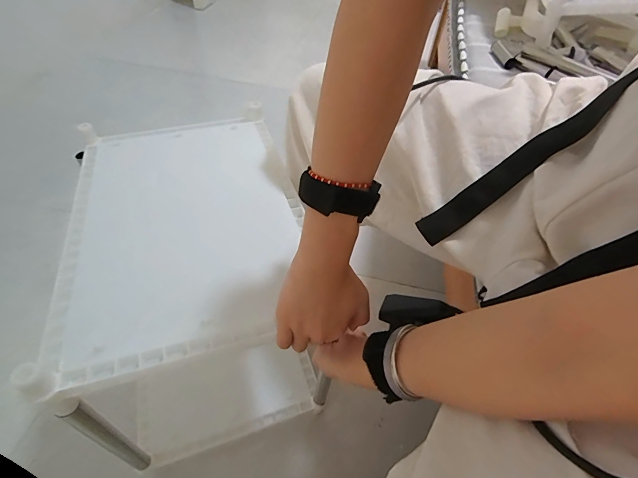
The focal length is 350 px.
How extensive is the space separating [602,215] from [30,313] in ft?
3.218

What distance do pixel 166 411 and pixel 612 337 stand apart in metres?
0.580

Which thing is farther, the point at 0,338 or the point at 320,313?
the point at 0,338

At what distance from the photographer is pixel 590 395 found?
0.161 m

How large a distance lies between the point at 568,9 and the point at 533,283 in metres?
0.545

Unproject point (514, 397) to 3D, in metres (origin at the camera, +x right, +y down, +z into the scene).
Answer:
(0.112, 0.091, 0.196)

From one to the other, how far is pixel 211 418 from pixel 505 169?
554mm

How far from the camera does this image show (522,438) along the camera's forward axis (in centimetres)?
20.1

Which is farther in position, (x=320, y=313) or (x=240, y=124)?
(x=240, y=124)

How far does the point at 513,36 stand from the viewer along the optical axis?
0.704m

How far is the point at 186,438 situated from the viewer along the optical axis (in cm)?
54.3

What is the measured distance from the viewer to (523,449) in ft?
0.639

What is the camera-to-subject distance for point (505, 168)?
1.059ft

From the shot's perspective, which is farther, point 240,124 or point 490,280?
point 240,124

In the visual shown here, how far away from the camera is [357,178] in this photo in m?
0.252

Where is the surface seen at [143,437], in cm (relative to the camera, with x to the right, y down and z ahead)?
(-27.7, 31.5, 55.2)

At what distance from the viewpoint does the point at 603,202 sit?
228 mm

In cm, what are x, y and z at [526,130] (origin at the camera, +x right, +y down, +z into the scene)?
(20.4, -10.6, 33.6)

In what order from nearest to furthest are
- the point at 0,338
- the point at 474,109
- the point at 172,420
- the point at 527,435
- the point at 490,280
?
the point at 527,435 → the point at 490,280 → the point at 474,109 → the point at 172,420 → the point at 0,338

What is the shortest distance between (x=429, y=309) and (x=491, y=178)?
0.458 ft

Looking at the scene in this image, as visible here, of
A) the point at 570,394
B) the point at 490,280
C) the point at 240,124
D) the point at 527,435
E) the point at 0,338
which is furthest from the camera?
the point at 0,338

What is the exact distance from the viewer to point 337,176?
9.74 inches

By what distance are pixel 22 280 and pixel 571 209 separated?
96.8 cm
